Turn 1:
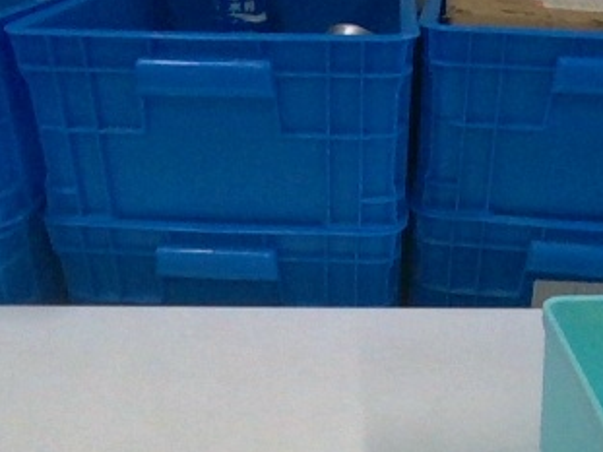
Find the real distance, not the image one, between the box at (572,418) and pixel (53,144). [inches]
Approx. 18.3 inches.

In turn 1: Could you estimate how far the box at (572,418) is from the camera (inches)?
Approx. 15.2 inches.

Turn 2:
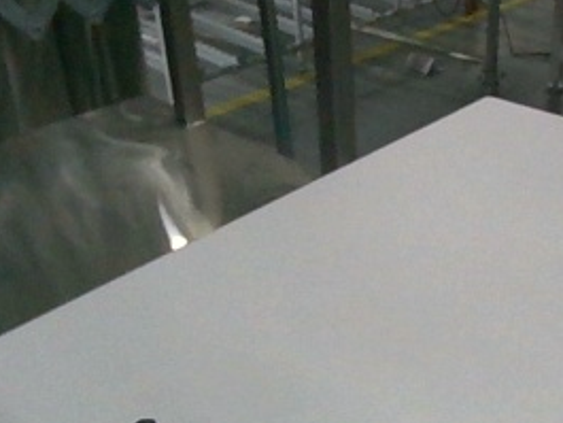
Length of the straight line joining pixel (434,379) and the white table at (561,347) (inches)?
Approx. 3.3 inches.

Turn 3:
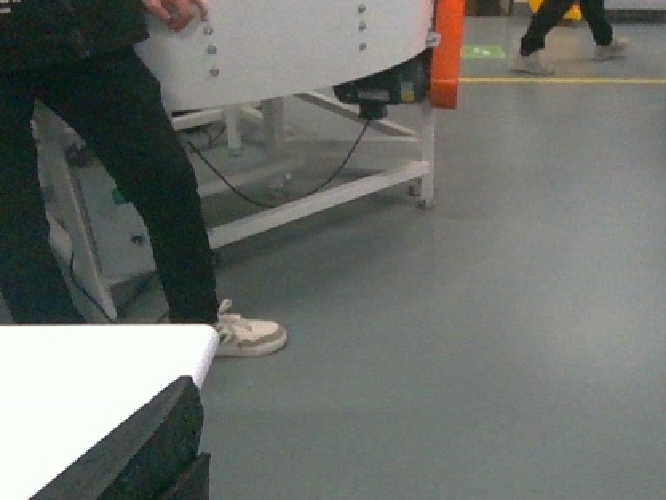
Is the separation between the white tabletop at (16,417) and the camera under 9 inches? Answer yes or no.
No.

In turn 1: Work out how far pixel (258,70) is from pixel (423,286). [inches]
Approx. 10.0 inches.

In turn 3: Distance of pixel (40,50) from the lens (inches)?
Approx. 46.8 inches.

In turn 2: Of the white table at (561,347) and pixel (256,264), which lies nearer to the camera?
The white table at (561,347).

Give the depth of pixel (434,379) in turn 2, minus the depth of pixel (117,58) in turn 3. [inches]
-31.0 inches.

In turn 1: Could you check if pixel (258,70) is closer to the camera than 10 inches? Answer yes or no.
No.

